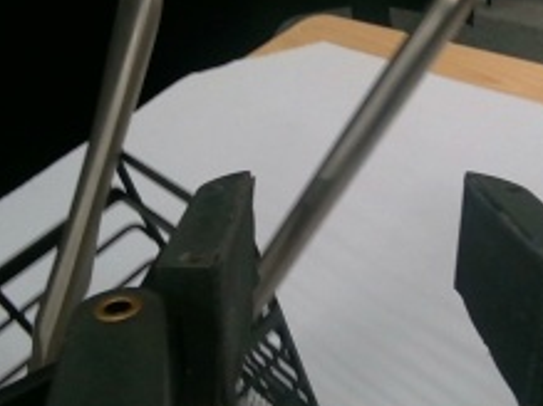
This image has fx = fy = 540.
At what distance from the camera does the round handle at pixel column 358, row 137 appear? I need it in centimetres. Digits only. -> 10.9
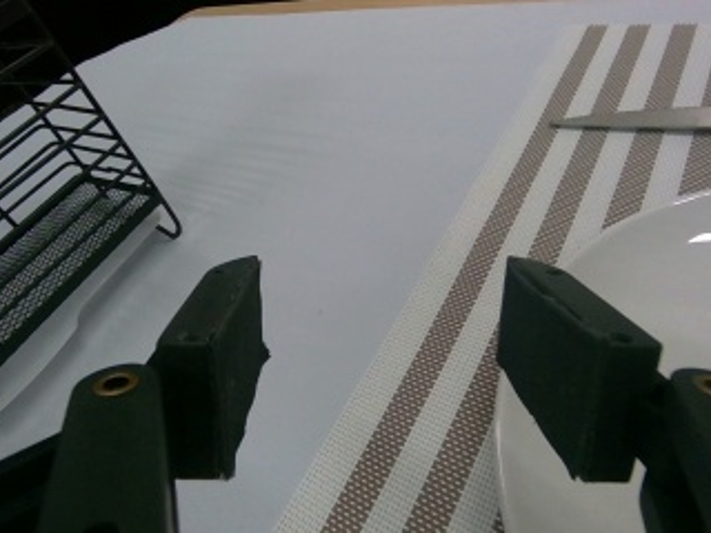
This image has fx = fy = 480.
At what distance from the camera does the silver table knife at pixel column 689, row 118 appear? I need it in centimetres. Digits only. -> 22.5
